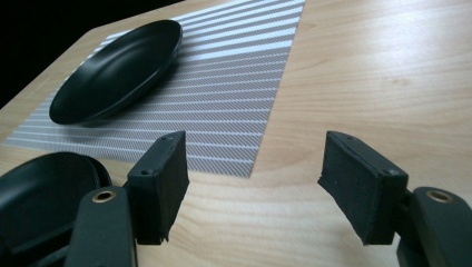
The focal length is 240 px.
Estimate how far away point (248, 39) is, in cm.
29.1
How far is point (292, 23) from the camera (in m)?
0.274
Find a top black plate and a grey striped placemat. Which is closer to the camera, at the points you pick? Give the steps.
Top black plate: at (118, 75), depth ≈ 36.5 cm
Grey striped placemat: at (212, 102), depth ≈ 24.1 cm
Comparison: 24.1 < 36.5
Closer to the camera: grey striped placemat
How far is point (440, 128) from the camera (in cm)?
14.1
